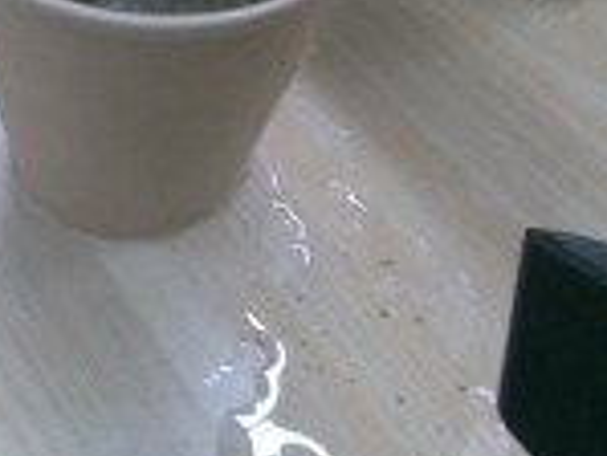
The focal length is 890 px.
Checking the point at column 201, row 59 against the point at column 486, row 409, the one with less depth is the point at column 201, row 59.
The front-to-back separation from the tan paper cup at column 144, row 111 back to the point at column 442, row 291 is 62 millimetres.
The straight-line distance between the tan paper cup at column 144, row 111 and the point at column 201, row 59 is 18 millimetres.
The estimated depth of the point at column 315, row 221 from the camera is 200 millimetres.
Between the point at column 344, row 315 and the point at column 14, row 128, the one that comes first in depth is the point at column 14, row 128.
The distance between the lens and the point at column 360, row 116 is 215 millimetres.
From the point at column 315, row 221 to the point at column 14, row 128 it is 70 millimetres.
